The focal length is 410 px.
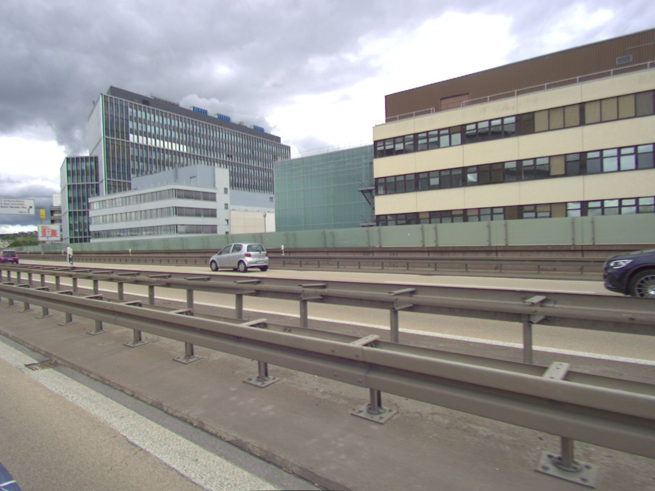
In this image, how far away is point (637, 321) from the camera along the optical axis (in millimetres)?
3622

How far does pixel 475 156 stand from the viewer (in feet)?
138

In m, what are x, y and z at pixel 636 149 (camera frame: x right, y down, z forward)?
(25.46, -7.71, 35.70)

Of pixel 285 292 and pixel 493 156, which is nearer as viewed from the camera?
pixel 285 292

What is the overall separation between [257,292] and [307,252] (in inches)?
697

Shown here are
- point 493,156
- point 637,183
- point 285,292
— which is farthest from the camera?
point 493,156

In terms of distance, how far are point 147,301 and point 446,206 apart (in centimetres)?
3913

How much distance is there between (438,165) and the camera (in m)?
44.0

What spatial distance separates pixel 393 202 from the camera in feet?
153

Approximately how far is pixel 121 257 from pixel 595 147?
142ft

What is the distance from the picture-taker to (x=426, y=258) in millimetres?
18152

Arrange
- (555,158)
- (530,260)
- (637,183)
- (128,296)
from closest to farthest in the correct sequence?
(128,296)
(530,260)
(637,183)
(555,158)

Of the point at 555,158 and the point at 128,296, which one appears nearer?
the point at 128,296

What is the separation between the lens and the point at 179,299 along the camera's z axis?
373 inches

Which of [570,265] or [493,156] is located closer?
[570,265]

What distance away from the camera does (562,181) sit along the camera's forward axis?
38292mm

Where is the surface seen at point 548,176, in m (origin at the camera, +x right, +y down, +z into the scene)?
(23.48, -7.17, 45.44)

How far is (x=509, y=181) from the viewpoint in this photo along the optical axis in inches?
1596

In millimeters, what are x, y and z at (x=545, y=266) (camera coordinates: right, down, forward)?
(8449, 779, 16568)

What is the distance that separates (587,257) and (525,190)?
27517 millimetres

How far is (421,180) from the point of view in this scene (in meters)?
49.8

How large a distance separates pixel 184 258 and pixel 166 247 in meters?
5.15

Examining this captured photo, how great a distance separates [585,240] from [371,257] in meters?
8.45
